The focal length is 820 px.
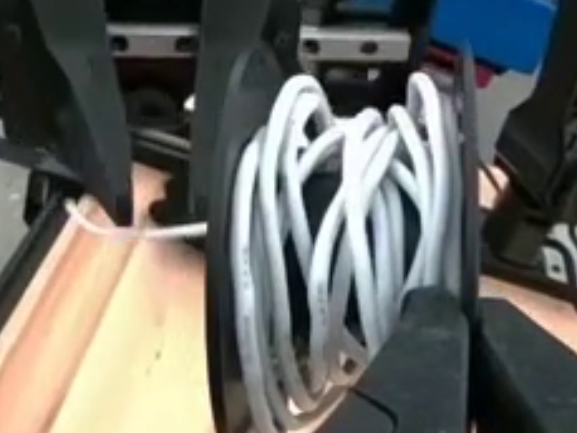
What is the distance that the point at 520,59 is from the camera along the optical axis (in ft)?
6.642

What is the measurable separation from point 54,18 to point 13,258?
0.383 meters

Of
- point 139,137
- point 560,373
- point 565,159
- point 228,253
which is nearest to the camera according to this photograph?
point 560,373

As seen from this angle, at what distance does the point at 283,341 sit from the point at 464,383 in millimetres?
40

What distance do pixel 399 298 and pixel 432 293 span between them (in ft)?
0.037

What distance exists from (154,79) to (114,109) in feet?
0.191

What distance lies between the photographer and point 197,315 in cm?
59.4

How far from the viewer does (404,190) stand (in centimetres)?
11.7

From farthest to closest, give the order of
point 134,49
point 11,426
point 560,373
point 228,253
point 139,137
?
1. point 139,137
2. point 11,426
3. point 134,49
4. point 228,253
5. point 560,373

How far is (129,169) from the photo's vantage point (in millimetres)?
210

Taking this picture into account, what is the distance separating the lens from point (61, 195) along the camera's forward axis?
2.111 ft

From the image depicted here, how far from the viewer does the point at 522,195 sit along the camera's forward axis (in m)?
0.685

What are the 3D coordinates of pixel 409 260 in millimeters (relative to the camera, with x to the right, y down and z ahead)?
(18, 6, 116)

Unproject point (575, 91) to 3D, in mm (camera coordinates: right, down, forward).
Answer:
(217, -94, 592)

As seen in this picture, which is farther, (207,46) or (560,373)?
(207,46)

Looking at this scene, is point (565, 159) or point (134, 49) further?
point (565, 159)

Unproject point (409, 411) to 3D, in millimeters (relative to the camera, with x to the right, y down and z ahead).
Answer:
(11, 17, 71)

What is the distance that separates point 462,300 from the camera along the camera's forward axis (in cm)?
10.1

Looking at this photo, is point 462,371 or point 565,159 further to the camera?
point 565,159

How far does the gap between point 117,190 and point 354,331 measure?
0.103 m

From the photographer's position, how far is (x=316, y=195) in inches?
4.77

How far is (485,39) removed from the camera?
6.621 feet

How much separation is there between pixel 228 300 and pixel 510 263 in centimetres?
63.7
